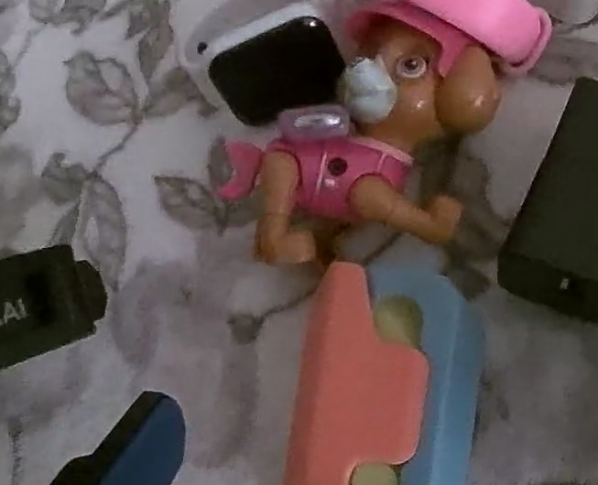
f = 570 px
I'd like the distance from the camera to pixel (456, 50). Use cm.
Depth: 12.6 cm.
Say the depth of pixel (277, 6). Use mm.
177 mm or so.
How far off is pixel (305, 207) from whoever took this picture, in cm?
About 13.5 cm from the camera.
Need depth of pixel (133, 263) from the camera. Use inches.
Around 7.0 in.
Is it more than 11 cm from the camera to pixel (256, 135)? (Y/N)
Y
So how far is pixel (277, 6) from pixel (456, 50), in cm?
roughly 7.6 cm
